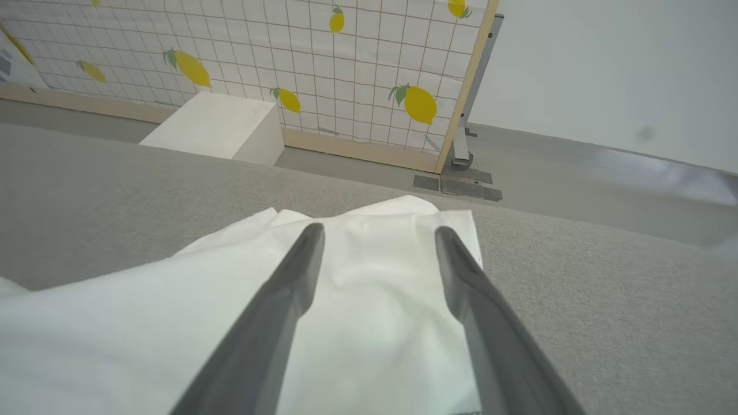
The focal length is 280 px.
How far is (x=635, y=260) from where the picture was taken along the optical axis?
0.788 feet

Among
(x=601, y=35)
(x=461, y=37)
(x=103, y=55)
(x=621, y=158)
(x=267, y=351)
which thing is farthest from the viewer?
(x=621, y=158)

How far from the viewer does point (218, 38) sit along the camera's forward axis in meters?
0.651

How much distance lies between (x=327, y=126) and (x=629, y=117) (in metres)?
0.835

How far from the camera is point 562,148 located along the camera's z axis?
87.5 centimetres

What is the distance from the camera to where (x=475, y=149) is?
3.069ft

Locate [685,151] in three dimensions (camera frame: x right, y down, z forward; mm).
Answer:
(938, -161, 801)

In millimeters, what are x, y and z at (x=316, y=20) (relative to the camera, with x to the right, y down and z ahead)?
(-110, -388, 589)

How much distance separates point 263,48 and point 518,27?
601 mm

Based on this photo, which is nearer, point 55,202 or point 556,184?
point 55,202

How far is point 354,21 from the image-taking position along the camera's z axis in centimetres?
57.8

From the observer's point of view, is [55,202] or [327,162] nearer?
[55,202]

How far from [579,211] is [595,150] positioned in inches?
8.55

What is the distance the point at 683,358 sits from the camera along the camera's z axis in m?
0.182

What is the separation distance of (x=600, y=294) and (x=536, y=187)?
72.7 cm

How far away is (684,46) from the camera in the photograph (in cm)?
61.8

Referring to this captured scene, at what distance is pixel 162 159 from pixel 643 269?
0.450 meters

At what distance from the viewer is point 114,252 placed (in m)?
0.199

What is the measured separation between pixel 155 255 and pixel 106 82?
0.944 m

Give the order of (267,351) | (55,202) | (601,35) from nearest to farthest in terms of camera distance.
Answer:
(267,351), (55,202), (601,35)

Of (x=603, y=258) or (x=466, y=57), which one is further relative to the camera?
(x=466, y=57)

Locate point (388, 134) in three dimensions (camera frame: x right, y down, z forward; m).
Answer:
(0.051, -0.191, 0.764)

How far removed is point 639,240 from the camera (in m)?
0.261
